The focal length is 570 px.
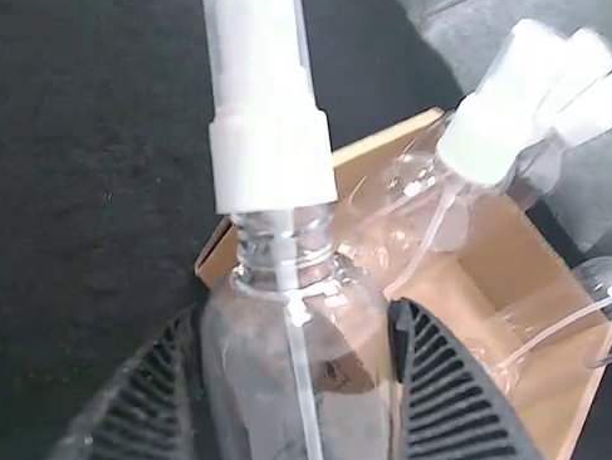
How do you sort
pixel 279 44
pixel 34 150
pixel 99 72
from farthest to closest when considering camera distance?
1. pixel 99 72
2. pixel 34 150
3. pixel 279 44

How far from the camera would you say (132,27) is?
0.299 metres

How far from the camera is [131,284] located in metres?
0.223

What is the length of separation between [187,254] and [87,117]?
0.245ft

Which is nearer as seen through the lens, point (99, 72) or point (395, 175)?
point (395, 175)

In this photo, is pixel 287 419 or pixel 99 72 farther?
pixel 99 72

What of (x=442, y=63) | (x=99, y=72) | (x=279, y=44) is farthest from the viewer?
(x=442, y=63)

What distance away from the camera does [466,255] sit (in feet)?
1.084

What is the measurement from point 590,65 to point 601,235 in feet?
0.819

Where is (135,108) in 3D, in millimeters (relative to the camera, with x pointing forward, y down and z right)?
(271, -56, -79)

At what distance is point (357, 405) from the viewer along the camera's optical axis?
120 millimetres

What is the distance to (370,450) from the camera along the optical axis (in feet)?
0.399

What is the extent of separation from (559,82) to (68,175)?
0.187 metres

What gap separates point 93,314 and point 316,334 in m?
0.122

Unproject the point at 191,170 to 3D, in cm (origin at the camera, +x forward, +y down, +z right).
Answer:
(26.9, -2.8, -5.3)

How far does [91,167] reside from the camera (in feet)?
0.793

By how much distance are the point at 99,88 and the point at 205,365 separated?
18.4 cm

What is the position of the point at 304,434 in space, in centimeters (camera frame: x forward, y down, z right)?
(11.9, 4.3, 0.0)

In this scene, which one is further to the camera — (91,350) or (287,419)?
(91,350)

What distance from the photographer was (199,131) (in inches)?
11.20

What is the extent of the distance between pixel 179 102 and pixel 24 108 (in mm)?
72

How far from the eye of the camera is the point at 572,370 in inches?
10.46

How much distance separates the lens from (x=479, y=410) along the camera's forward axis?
0.096 m
